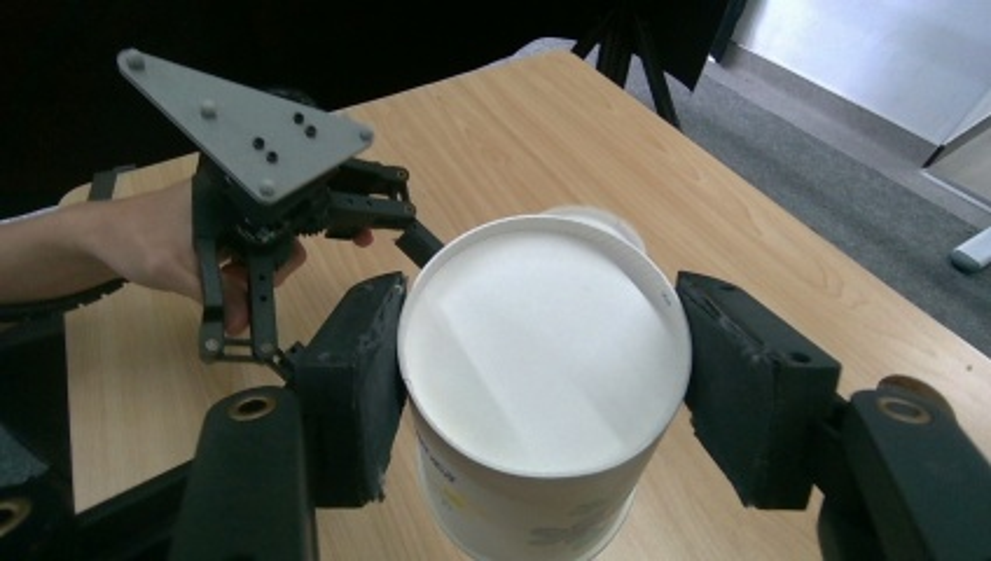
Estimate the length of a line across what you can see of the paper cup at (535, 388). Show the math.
Real span ≈ 4.4 cm
Opposite edges: (410, 388), (683, 388)
Span in the image = 683 - 410 = 273 px
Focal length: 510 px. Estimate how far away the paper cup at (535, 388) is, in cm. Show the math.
Distance = focal length * real span / span in the image = 510 * 4.4 / 273 = 8.2 cm
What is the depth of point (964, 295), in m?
1.198
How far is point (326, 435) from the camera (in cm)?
7.0
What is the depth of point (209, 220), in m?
0.232
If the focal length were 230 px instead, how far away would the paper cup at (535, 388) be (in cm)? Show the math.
Distance = focal length * real span / span in the image = 230 * 4.4 / 273 = 3.7 cm
